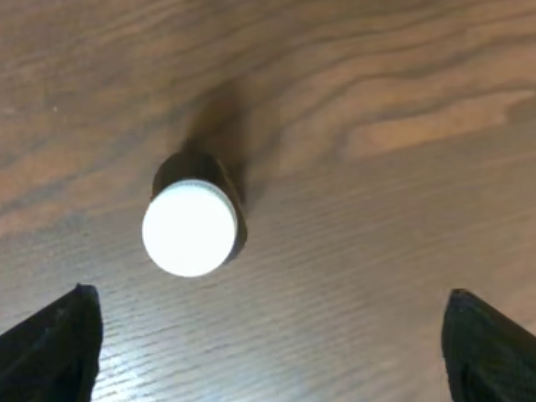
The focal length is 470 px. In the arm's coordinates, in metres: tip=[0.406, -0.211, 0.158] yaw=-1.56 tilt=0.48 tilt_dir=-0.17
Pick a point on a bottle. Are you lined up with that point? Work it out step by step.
Bottle: pixel (191, 224)
Going straight down, the gripper lands at: (244, 228)
Error right in the picture ≈ -0.021 m
Error up in the picture ≈ 0.015 m
Picture right, in the arm's axes = (cos(yaw), sin(yaw)) = (cos(-1.56), sin(-1.56)) = (0.011, -1.000)
Picture up, in the arm's axes = (-sin(yaw), cos(yaw)) = (1.000, 0.011)
Move = error right * picture right + error up * picture up = -0.021 * (0.011, -1.000) + 0.015 * (1.000, 0.011) = (0.015, 0.021) m
Goal = tip + move = (0.406, -0.211) + (0.015, 0.021) = (0.421, -0.190) m
Distance to move = sqrt(0.015^2 + 0.021^2) = 0.026 m
Lined up (within 0.02 m)? 0.026 >= 0.02, so no
